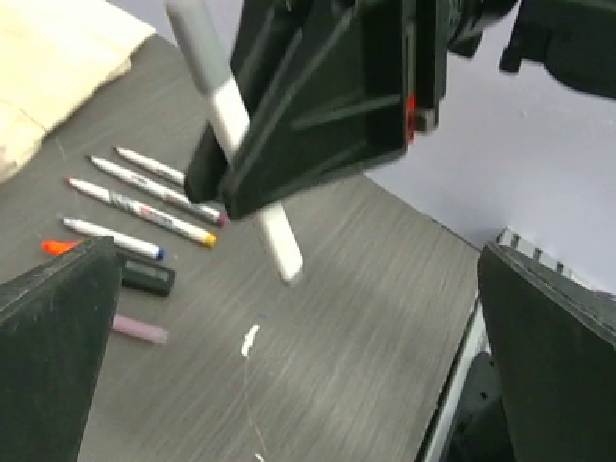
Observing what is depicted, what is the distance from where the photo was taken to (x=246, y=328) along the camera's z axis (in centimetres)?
48.4

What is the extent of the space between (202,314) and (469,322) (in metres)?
0.27

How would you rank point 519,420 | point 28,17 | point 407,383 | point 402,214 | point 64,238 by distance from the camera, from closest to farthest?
1. point 519,420
2. point 64,238
3. point 407,383
4. point 28,17
5. point 402,214

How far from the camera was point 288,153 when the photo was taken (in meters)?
0.21

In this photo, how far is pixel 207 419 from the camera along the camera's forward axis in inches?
16.60

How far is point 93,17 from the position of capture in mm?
606

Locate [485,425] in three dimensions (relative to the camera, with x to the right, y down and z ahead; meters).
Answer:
(0.128, 0.140, 0.455)

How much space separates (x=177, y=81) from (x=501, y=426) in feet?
1.55

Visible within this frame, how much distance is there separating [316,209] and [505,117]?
23.3 centimetres

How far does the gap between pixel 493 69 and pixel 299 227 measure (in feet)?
0.88

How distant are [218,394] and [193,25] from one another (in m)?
0.32

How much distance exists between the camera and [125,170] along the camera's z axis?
1.757 feet

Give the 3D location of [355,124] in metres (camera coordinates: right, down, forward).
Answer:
(0.018, -0.041, 0.231)

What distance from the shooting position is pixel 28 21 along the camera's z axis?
557mm

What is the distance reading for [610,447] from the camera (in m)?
0.09

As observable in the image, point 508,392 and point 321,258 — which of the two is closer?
point 508,392

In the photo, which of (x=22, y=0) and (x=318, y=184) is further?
(x=22, y=0)

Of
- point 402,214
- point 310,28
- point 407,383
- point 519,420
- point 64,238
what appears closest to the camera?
point 519,420

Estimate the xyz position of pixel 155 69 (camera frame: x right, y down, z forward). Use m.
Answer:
(-0.170, -0.180, 0.670)

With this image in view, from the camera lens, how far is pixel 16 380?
0.322 ft

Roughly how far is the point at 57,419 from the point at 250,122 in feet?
0.38

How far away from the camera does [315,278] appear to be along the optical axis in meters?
0.55

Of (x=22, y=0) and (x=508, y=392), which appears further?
(x=22, y=0)
